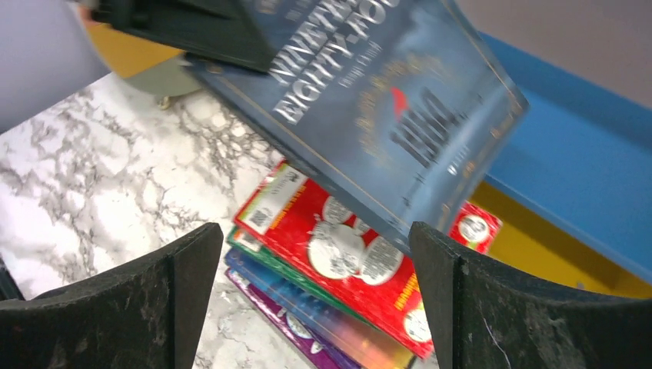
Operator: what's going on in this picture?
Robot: a dark book with nineteen eighty-four on its cover is held up above a stack of colourful books on a white marbled surface, with black gripper fingers at the bottom edge.
Operator: What's the depth of the surface at (586, 253) in this frame? No need to be exact.
Robot: ~43 centimeters.
Operator: Give the 3D distance separating the raised book located at (384, 100) and the surface at (586, 253). No need to be exact.
Robot: ~39 centimeters.
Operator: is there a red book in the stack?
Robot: yes, there's a red one
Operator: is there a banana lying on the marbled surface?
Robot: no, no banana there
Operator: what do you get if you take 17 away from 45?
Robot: 45 minus 17 is 28.
Operator: I want the one farther from the camera, the raised book located at (384, 100) or the surface at (60, 78).
Robot: The surface at (60, 78).
